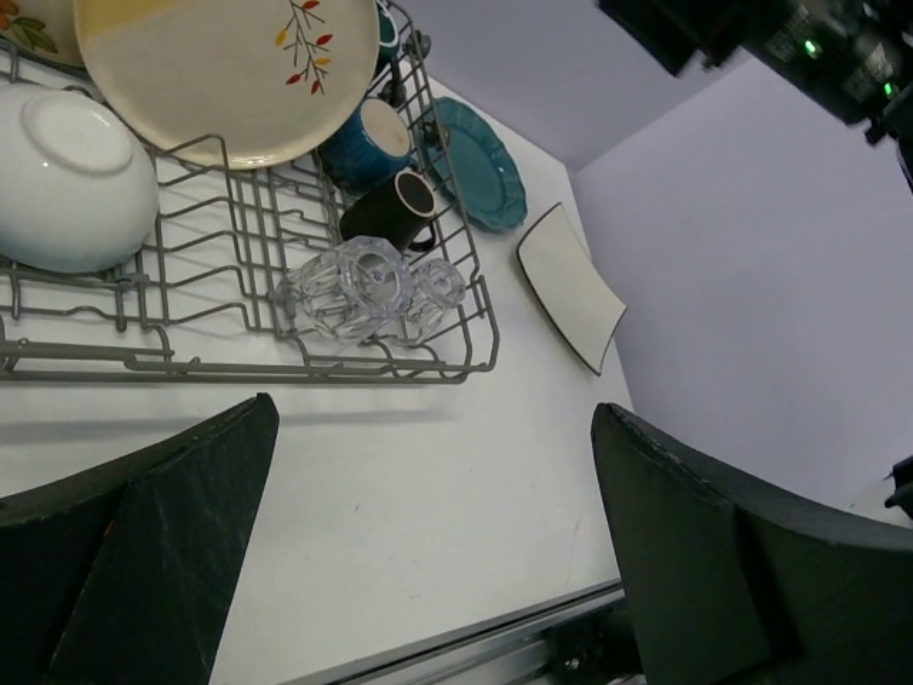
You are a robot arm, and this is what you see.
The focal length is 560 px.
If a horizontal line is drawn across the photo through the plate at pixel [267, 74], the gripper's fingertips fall below it.
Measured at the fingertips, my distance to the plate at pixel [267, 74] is 39 cm.
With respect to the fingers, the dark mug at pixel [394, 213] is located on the left.
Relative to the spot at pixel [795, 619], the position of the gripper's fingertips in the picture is higher.
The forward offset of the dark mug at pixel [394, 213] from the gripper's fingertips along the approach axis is 33 cm.
